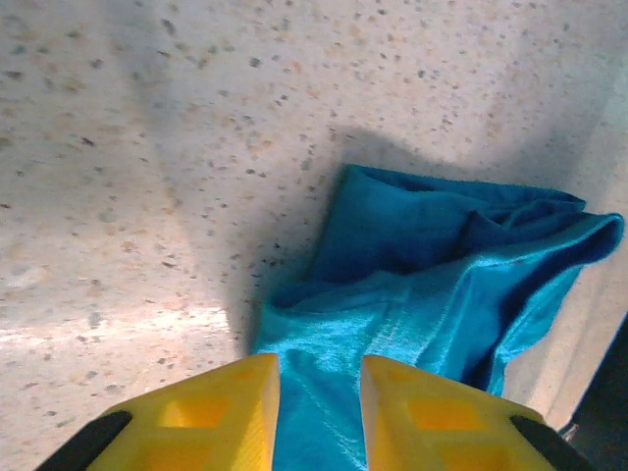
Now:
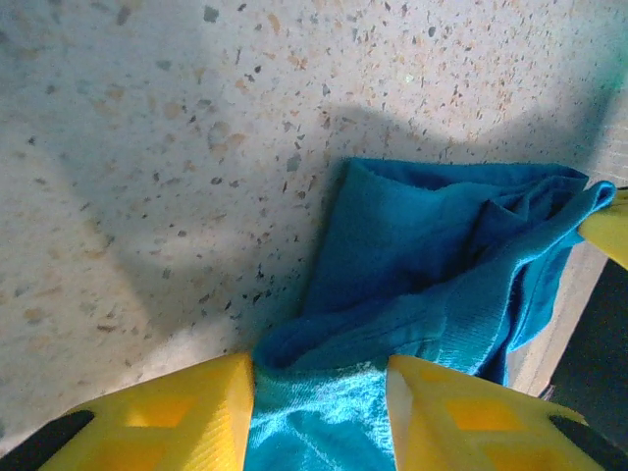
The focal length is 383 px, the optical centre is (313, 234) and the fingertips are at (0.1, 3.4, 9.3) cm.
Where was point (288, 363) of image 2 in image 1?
[287, 306]
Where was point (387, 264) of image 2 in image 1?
[375, 248]
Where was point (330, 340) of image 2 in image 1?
[319, 294]
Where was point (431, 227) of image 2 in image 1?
[414, 223]
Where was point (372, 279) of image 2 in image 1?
[363, 258]
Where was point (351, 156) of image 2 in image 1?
[351, 163]
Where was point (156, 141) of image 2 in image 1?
[214, 141]
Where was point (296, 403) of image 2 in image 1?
[292, 337]
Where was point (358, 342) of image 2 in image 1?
[339, 297]
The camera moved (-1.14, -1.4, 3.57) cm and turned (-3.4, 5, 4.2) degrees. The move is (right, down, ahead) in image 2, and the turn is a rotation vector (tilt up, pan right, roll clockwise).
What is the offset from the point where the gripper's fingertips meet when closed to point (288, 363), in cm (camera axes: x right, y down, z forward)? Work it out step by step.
Same point in image 1: (287, 306)
Lens distortion: small
Without the rotation = (287, 306) rotated by (3.4, -5, -4.2) degrees = (258, 286)
Parallax in y = 286 - 363 = -77 px
Pixels from centre = 286 - 234 = 52 px
Depth = (focal length · move down - pixels from centre · move ahead) / parallax = (383 · (-1.4) - 52 · 3.57) / (-77) = (-536.2 - 185.64) / (-77) = -721.84 / (-77) = 9.4 cm
Right of the camera = (x - centre x) · depth / focal length = (288 - 313) · 9.4 / 383 = -0.6 cm
Down from the camera = (y - centre y) · depth / focal length = (363 - 234) · 9.4 / 383 = 3.2 cm
From the fingertips = (right, down, depth) - fingertips = (-0.6, 3.2, 9.4) - (0.1, 3.4, 9.3) = (-0.7, -0.2, 0.1) cm
Between the fingers? yes
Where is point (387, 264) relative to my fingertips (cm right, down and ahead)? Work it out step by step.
Same point in image 1: (375, 248)
Lens distortion: small
Without the rotation = (375, 248) rotated by (3.4, -5, -4.2) degrees = (341, 222)
Parallax in x = 341 - 387 = -46 px
Pixels from centre = 341 - 313 = 28 px
Depth = (focal length · move right - pixels from centre · move ahead) / parallax = (383 · (-1.14) - 28 · 3.57) / (-46) = (-436.62 - 99.96) / (-46) = -536.58 / (-46) = 11.7 cm
Right of the camera = (x - centre x) · depth / focal length = (387 - 313) · 11.7 / 383 = 2.3 cm
Down from the camera = (y - centre y) · depth / focal length = (264 - 234) · 11.7 / 383 = 0.9 cm
From the fingertips = (right, down, depth) - fingertips = (2.3, 0.9, 11.7) - (0.1, 3.4, 9.3) = (2.2, -2.5, 2.4) cm
Between the fingers? no
